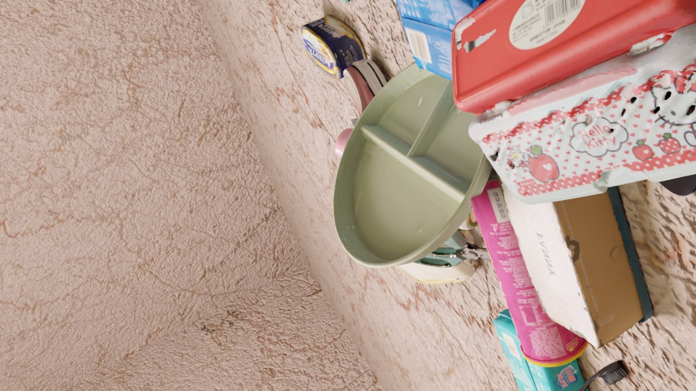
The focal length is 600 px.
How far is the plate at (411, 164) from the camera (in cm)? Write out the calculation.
Edge pixels: (449, 81), (350, 257)
True span ≈ 20.2 cm
Apparent span = √((449 − 350)² + (257 − 81)²) = 202 px
Distance from the camera = focal length × true span / apparent span = 600 × 20.2 / 202 = 60.0 cm
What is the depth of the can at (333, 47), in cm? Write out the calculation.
Edge pixels: (301, 26), (341, 78)
True span ≈ 9.9 cm
Apparent span = √((341 − 301)² + (78 − 26)²) = 66 px
Distance from the camera = focal length × true span / apparent span = 600 × 9.9 / 66 = 90.0 cm
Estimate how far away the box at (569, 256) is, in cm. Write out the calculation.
Edge pixels: (503, 186), (651, 315)
True span ≈ 16.7 cm
Apparent span = √((651 − 503)² + (315 − 186)²) = 196 px
Distance from the camera = focal length × true span / apparent span = 600 × 16.7 / 196 = 51.1 cm
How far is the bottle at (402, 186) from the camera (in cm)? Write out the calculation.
Edge pixels: (337, 175), (486, 175)
True span ≈ 17.4 cm
Apparent span = 486 − 337 = 149 px
Distance from the camera = focal length × true span / apparent span = 600 × 17.4 / 149 = 70.1 cm
